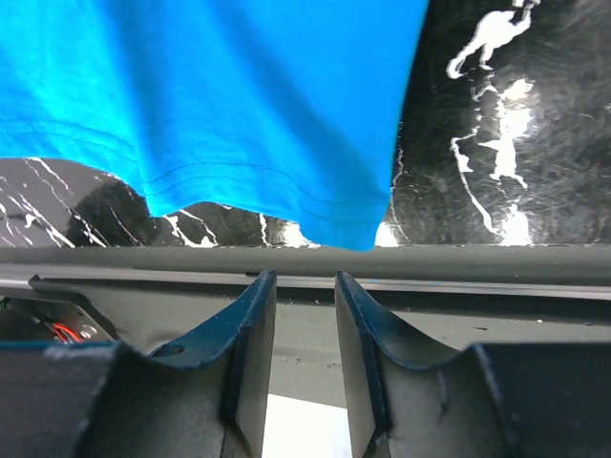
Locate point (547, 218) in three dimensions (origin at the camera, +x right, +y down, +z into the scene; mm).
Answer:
(85, -5, 131)

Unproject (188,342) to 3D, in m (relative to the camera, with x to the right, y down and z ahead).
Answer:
(-0.027, 0.024, 0.083)

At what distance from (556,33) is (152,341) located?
0.335m

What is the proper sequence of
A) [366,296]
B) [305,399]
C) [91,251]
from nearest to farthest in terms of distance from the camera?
[366,296], [91,251], [305,399]

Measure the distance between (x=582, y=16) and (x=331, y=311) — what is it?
162mm

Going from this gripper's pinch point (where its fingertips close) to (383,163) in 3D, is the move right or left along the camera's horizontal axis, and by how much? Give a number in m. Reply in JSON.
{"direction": "right", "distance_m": 0.028}

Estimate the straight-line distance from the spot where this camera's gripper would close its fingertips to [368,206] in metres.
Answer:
0.039

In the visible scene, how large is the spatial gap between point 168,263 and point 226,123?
133 mm

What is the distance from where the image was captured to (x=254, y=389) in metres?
0.102

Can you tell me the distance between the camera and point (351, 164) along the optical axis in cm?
13.4

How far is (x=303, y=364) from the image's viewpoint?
0.257 meters

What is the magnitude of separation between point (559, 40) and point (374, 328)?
9.0 cm

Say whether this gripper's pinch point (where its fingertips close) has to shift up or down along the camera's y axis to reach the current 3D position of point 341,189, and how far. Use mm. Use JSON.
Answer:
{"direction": "up", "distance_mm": 36}

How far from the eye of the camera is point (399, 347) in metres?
0.077

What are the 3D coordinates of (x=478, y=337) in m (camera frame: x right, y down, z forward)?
(0.083, 0.051, 0.181)

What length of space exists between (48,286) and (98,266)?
86 mm

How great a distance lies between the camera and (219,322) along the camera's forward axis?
96 mm

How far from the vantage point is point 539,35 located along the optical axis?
0.321 feet

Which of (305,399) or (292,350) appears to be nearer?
(292,350)

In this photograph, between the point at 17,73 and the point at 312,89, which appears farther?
the point at 17,73

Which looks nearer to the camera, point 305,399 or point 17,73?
point 17,73

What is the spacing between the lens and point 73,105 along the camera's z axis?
16.3cm

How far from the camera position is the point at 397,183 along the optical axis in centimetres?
14.2

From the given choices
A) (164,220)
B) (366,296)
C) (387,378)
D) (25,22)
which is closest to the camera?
(387,378)

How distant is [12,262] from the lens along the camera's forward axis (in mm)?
336

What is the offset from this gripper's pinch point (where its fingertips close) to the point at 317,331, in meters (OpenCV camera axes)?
(0.007, 0.040, 0.077)

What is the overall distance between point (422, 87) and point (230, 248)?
0.132 m
